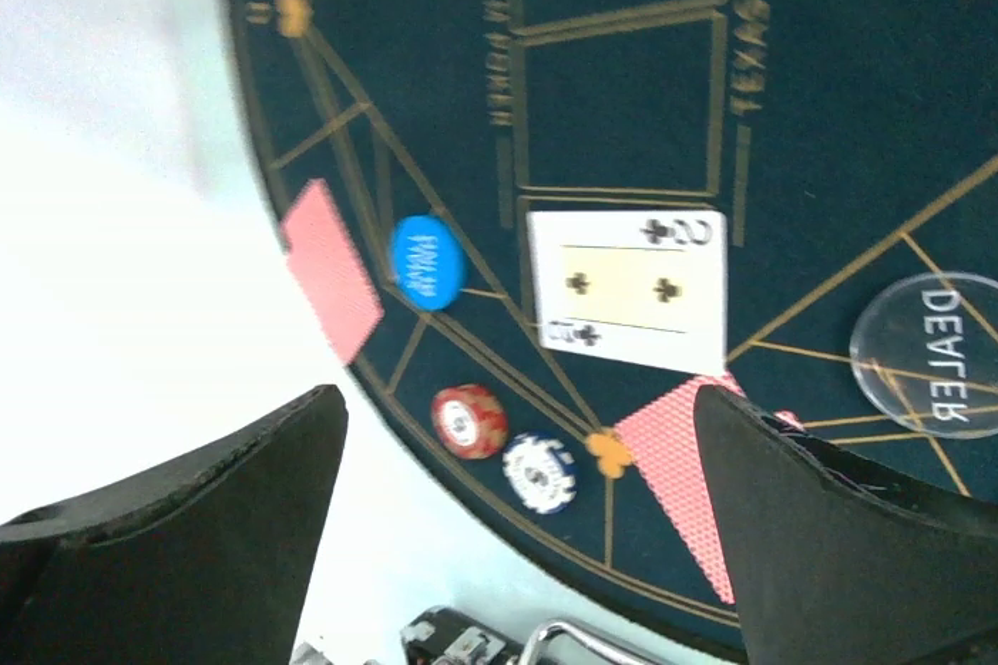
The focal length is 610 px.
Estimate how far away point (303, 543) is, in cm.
12.1
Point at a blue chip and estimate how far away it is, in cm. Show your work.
Pixel: (426, 261)
Opposite edges: (423, 216), (433, 310)
Size in pixels = sqrt((433 - 423)**2 + (310 - 216)**2) = 95 px
Physical size ~ 5.0 cm
Depth = focal length * physical size / size in pixels = 610 * 5.0 / 95 = 32.1 cm
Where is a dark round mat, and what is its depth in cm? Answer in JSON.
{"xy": [843, 97], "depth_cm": 18.4}
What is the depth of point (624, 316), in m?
0.26
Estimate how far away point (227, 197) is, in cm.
46.7
